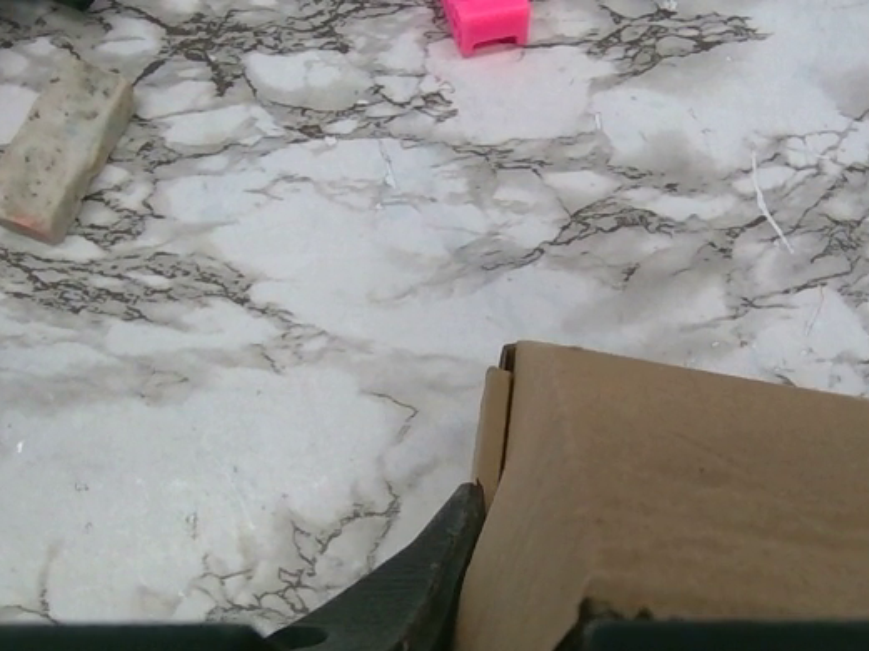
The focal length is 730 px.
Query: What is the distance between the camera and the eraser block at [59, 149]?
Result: The eraser block at [59, 149] sits about 205 millimetres away.
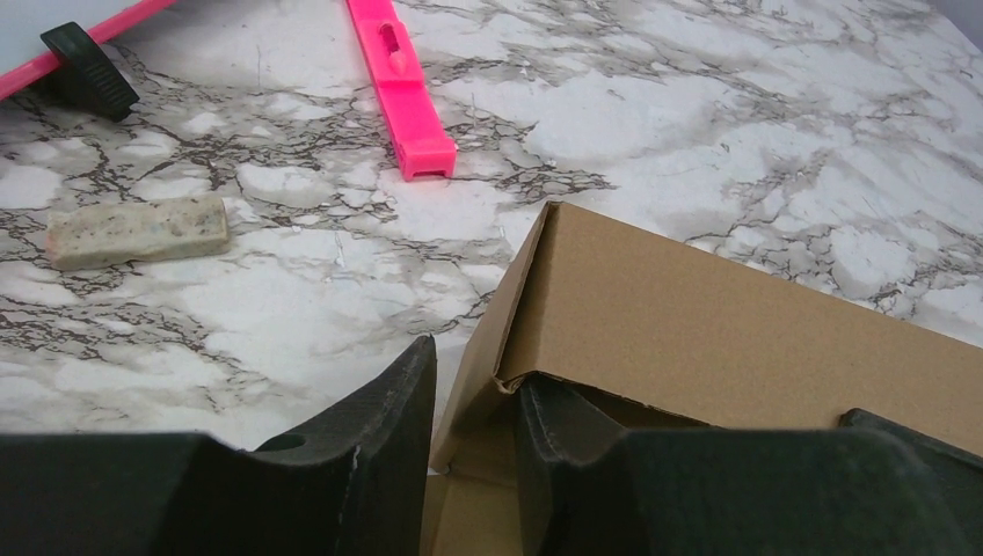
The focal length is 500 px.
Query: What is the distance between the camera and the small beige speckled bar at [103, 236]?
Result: The small beige speckled bar at [103, 236] sits about 170 millimetres away.
